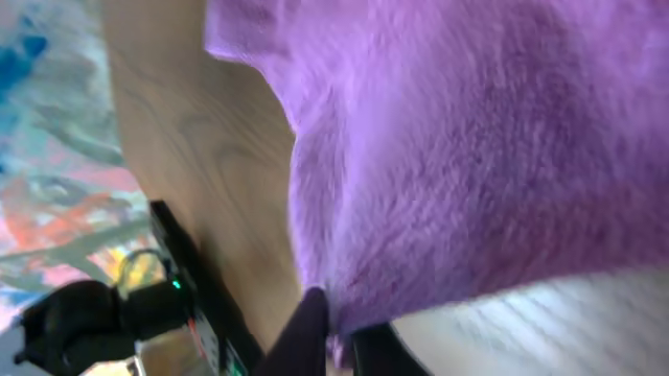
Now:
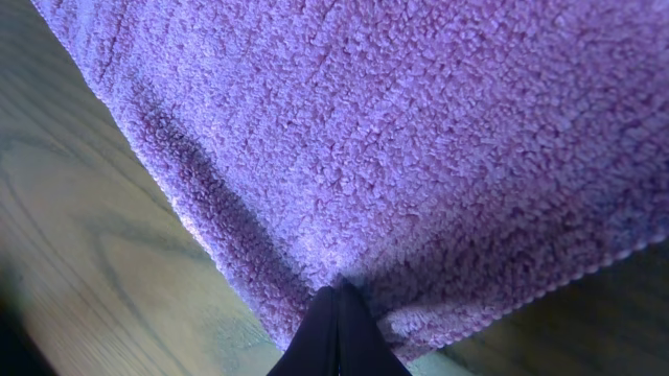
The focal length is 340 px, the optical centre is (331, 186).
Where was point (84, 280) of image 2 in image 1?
[271, 251]
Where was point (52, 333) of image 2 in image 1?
[244, 285]
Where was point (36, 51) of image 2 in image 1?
[258, 101]
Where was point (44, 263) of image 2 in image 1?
[245, 237]
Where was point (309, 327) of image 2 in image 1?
on the gripper
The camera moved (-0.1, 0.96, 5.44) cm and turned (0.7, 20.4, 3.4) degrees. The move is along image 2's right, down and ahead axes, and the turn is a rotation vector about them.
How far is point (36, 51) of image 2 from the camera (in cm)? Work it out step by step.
Match in image 1: (258, 101)
Lens distortion: small
With the camera's turn undone = (258, 101) rotated by (-0.7, -20.4, -3.4) degrees = (109, 101)
Disparity in x = 109 − 36 = 73 px
Pixels from centre = 109 − 331 = -222 px
Depth = (focal length × move right − pixels from centre × move ahead) / disparity = (340 × (-0.1) − (-222) × 5.44) / 73 = (-34 − (-1207.68)) / 73 = 1173.68 / 73 = 16.1 cm
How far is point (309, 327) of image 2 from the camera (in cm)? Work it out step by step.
Match in image 1: it moves with the camera, so can't triangulate
Estimated depth ≈ 6.9 cm
